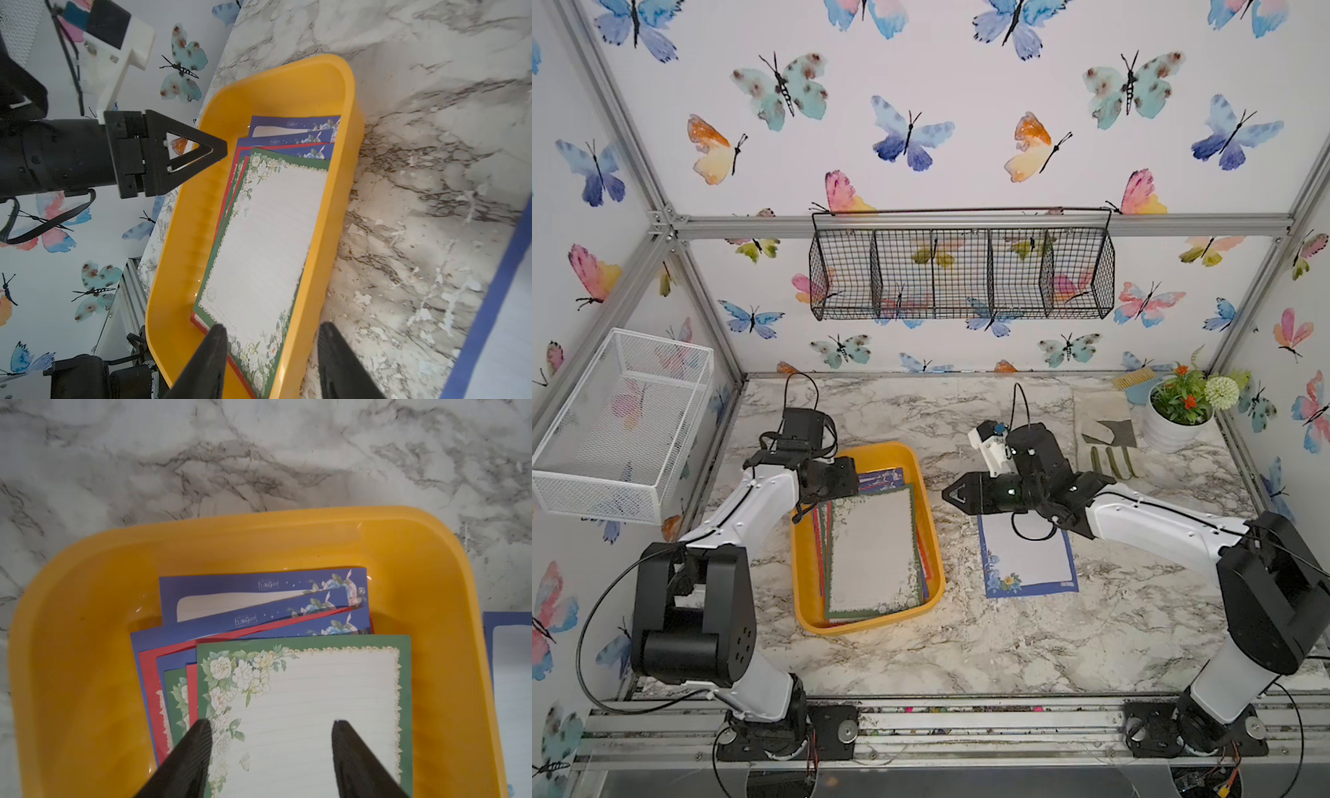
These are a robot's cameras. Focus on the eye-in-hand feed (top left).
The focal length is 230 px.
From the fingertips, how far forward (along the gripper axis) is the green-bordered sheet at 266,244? 18.6 centimeters
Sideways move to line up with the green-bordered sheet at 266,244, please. Left by 0.2 centimeters
